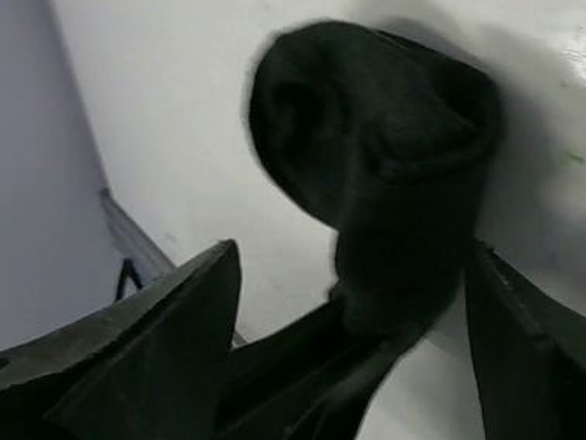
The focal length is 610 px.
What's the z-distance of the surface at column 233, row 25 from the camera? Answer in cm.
about 27.0 cm
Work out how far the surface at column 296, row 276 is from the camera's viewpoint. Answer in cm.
about 31.4 cm
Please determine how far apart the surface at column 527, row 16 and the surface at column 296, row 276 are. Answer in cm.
about 20.4 cm
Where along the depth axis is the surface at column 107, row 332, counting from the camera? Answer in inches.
about 3.7 in
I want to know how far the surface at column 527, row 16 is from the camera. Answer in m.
about 0.131 m
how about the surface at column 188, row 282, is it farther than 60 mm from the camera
yes
